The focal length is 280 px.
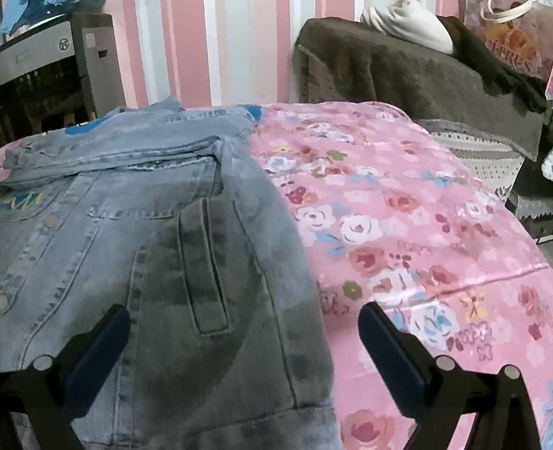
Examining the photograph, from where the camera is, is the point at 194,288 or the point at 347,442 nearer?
the point at 347,442

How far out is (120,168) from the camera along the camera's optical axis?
29.9cm

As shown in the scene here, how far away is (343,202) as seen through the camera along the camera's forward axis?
25.4cm

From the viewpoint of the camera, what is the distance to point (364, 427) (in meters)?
0.11

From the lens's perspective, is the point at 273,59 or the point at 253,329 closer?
the point at 253,329

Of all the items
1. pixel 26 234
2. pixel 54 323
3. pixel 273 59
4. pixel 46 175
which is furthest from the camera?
pixel 273 59

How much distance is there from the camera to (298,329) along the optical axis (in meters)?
0.13

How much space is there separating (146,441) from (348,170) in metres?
0.30

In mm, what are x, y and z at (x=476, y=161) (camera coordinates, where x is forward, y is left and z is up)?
(657, -601, 180)

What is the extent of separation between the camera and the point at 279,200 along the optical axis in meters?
0.23

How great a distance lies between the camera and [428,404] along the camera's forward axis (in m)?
0.06

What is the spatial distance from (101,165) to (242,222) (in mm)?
218

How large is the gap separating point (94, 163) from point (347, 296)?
1.047 feet

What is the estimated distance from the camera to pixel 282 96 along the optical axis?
3.178 ft

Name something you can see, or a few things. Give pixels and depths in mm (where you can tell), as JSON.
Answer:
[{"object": "brown covered sofa", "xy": [401, 65], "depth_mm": 475}, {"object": "gift bag", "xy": [515, 29]}]

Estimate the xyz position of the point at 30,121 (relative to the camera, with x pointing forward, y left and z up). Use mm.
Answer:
(569, 756, 330)

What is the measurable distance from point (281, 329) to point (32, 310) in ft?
0.57

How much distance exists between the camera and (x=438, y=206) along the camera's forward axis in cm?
25.2
